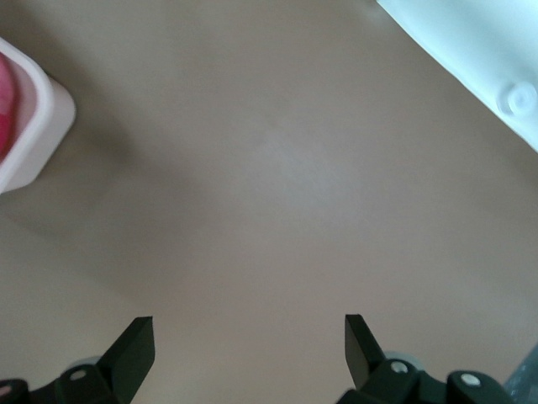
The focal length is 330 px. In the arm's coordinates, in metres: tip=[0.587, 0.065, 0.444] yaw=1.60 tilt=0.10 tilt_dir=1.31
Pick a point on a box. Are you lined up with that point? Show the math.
Box: pixel (38, 125)
Where the gripper would land: (239, 201)
Offset right in the picture ≈ -0.254 m
Offset up in the picture ≈ 0.125 m
Picture right, in the arm's axes = (cos(yaw), sin(yaw)) = (cos(1.60), sin(1.60)) = (-0.029, 1.000)
Picture up, in the arm's axes = (-sin(yaw), cos(yaw)) = (-1.000, -0.029)
Move = offset right × picture right + offset up × picture up = -0.254 × (-0.029, 1.000) + 0.125 × (-1.000, -0.029) = (-0.118, -0.258) m
New position = tip + move = (0.587, 0.065) + (-0.118, -0.258) = (0.469, -0.193) m
Distance to move = √((-0.118)² + (-0.258)²) = 0.284 m
Lined up (within 0.02 m)? 0.284 ≥ 0.02, so no
